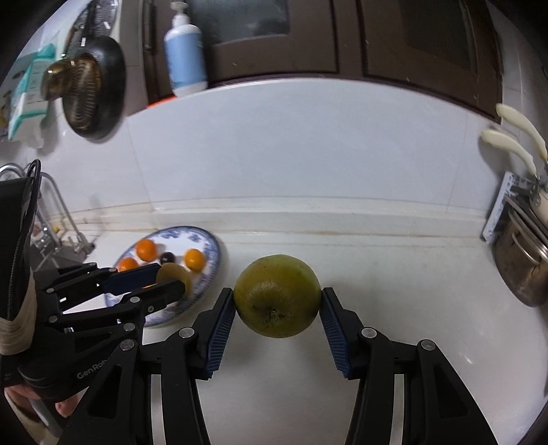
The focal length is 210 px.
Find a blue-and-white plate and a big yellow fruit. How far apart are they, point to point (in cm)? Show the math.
Blue-and-white plate: at (175, 240), depth ≈ 35.4 cm
Big yellow fruit: at (276, 292), depth ≈ 10.1 cm
Gap across the image ≈ 18.6 cm
Depth gap = 35.4 − 10.1 = 25.3 cm
Distance = √(gap across the image² + depth gap²) = √(18.6² + 25.3²) = 31.4 cm
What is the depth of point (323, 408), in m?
0.144
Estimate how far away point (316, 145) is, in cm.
27.7
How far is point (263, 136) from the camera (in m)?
0.277
